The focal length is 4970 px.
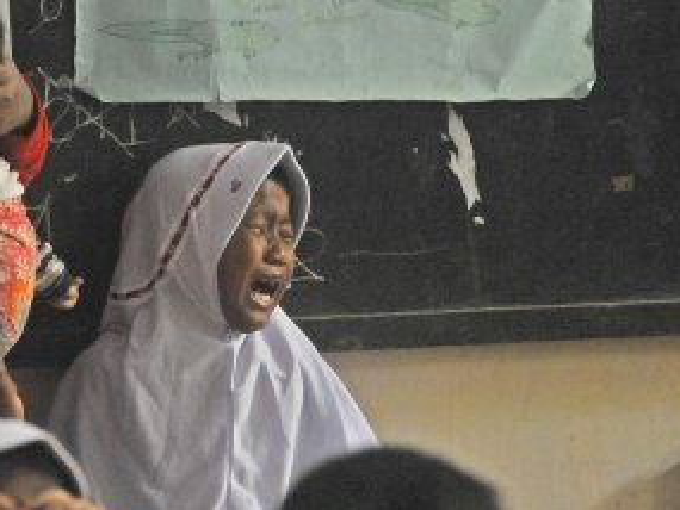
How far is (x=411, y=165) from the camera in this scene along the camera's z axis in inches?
299

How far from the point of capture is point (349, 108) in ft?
24.7

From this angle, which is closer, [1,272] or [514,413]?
[1,272]

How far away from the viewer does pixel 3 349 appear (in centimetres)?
621

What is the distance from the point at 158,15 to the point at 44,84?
207 millimetres

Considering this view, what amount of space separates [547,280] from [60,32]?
93cm

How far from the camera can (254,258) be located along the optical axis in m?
7.12

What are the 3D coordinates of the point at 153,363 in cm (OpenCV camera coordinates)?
(-27, 16, 718)

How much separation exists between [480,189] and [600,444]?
1.66ft

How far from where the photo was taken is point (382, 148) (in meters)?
7.58

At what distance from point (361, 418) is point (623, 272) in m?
0.62

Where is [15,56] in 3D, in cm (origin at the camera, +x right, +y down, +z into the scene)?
(-48, -29, 727)

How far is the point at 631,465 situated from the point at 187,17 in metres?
1.12

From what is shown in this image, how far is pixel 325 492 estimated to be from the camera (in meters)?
5.23

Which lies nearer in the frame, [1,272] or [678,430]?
[1,272]

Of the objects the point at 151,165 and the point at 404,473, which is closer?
the point at 404,473

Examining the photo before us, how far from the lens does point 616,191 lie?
7.76 m

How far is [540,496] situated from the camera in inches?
309

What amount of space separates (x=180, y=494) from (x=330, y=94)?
0.72 metres

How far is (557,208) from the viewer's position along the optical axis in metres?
7.73

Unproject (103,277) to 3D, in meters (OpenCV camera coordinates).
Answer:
(-0.35, 0.03, 7.36)
